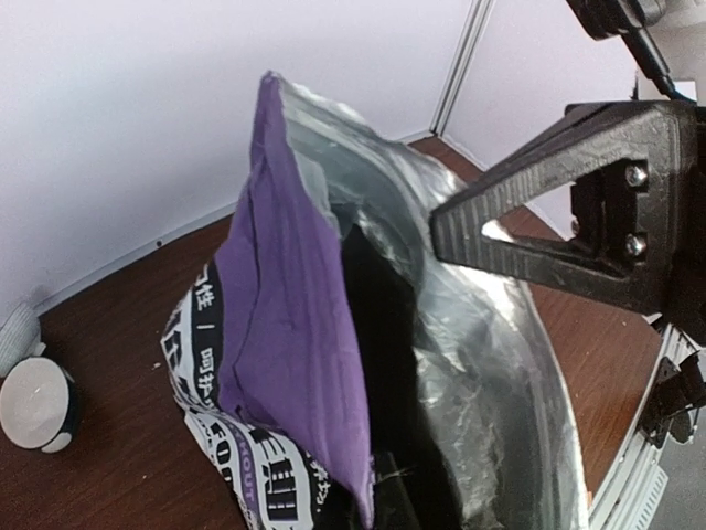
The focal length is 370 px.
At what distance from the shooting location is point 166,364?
41.9 cm

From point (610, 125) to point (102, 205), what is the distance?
1.824ft

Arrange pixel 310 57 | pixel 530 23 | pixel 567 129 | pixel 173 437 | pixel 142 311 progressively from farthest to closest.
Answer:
pixel 530 23
pixel 310 57
pixel 142 311
pixel 173 437
pixel 567 129

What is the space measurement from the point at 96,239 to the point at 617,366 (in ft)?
2.86

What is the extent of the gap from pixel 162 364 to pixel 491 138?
2.618 ft

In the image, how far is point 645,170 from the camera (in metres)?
0.08

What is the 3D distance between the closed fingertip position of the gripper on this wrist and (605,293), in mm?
87

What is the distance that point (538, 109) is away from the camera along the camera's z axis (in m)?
0.67

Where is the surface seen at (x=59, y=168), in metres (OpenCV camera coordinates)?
(-0.377, -0.134, 0.342)

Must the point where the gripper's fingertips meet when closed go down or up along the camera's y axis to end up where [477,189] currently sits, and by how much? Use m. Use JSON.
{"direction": "up", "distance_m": 0.077}

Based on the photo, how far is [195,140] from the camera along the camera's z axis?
18.65 inches

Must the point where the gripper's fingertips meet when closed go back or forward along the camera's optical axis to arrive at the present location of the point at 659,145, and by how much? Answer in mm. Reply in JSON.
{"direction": "back", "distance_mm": 19}

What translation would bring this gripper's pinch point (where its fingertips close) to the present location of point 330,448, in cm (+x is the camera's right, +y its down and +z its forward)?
(-0.8, -1.7, -2.1)

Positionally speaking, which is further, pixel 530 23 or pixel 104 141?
pixel 530 23

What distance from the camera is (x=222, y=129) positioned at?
493 millimetres

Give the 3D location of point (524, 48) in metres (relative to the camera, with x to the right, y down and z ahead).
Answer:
(0.332, -0.470, 0.617)

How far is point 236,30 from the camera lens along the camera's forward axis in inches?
15.38

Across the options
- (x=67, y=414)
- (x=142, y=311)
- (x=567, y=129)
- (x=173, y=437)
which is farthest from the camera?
(x=142, y=311)

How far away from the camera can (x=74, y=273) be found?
45.3 centimetres

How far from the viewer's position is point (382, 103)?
0.69 meters

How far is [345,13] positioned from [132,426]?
646 millimetres

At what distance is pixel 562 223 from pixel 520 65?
0.35 m

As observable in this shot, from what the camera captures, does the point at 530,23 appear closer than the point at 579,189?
No

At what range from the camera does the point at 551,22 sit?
0.54 metres

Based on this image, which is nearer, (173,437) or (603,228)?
(603,228)

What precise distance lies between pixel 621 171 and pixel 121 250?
615mm

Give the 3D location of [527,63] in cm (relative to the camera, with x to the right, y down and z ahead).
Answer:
(34.1, -44.0, 63.2)
